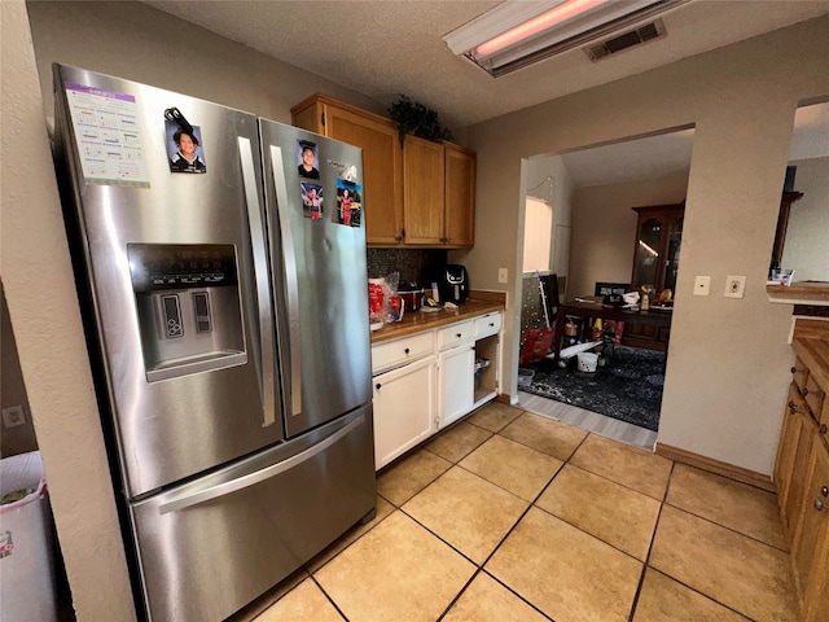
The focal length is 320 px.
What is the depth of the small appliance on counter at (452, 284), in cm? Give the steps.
Edges: (455, 263), (455, 305)
Real size ≈ 35.3 cm
Apparent size = 305 − 263 = 42 px
Distance from the camera = focal length × real size ÷ apparent size = 320 × 35.3 ÷ 42 = 269.0 cm
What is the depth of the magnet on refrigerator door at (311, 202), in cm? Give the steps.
Edges: (311, 182), (313, 219)
Real size ≈ 13.6 cm
Apparent size = √((313 − 311)² + (219 − 182)²) = 37 px
Distance from the camera = focal length × real size ÷ apparent size = 320 × 13.6 ÷ 37 = 117.6 cm
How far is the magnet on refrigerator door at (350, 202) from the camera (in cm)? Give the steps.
Edges: (348, 180), (350, 226)
Real size ≈ 19.0 cm
Apparent size = √((350 − 348)² + (226 − 180)²) = 46 px
Distance from the camera = focal length × real size ÷ apparent size = 320 × 19.0 ÷ 46 = 132.2 cm
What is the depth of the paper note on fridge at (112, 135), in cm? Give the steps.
Edges: (66, 83), (148, 188)
Real size ≈ 32.6 cm
Apparent size = √((148 − 66)² + (188 − 83)²) = 133 px
Distance from the camera = focal length × real size ÷ apparent size = 320 × 32.6 ÷ 133 = 78.4 cm
